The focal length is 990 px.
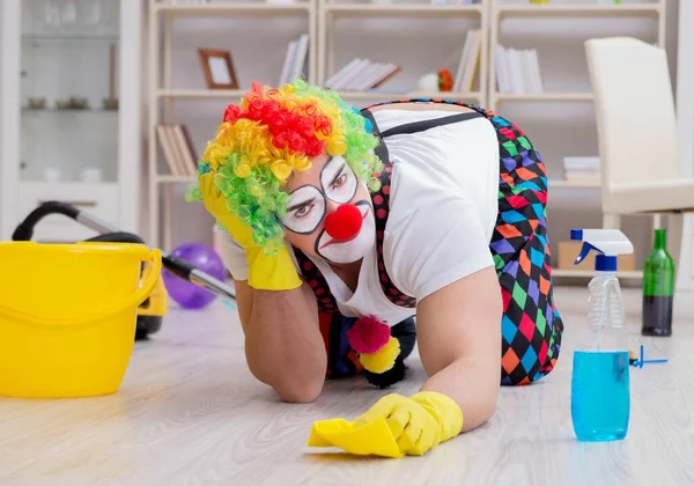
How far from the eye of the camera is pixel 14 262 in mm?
1561

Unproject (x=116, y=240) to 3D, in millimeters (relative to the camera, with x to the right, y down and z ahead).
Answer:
(-540, -7, 2330)

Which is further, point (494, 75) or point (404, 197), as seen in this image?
point (494, 75)

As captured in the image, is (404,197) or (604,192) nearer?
(404,197)

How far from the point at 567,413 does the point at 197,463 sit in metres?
0.63

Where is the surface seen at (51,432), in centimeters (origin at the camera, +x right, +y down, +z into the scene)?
(-40, 26, 135)

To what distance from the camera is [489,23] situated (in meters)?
4.62

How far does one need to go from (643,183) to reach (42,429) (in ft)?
7.50

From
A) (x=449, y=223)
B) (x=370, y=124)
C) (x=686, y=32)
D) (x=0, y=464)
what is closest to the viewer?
(x=0, y=464)

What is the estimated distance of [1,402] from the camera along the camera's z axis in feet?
5.13

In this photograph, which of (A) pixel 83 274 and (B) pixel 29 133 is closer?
(A) pixel 83 274

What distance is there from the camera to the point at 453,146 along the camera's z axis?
5.25 ft

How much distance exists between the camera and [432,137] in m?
1.62

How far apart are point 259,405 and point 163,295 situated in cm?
100

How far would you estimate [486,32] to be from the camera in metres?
4.55

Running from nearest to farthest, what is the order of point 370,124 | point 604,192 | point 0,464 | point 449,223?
1. point 0,464
2. point 449,223
3. point 370,124
4. point 604,192

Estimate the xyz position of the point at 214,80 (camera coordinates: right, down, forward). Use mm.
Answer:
(-635, -779, 4770)

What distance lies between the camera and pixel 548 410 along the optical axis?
1.56 meters

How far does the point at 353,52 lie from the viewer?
16.3ft

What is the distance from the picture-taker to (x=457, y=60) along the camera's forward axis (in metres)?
4.85

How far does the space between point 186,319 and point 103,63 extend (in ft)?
6.96

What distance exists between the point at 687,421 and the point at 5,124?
3.82 metres

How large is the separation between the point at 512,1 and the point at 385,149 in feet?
11.5
